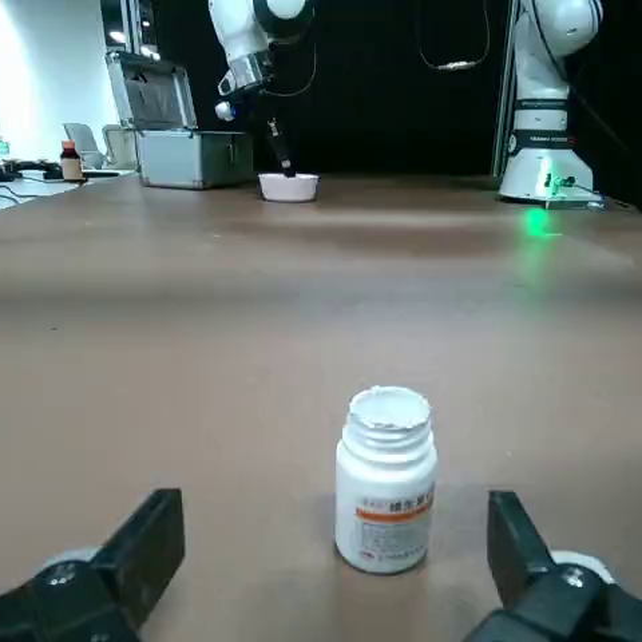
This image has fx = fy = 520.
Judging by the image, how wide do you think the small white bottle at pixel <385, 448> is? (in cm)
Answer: approximately 3.1 cm
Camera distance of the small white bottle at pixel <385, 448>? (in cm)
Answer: approximately 16.1 cm
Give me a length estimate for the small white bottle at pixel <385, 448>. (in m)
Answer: approximately 0.061 m
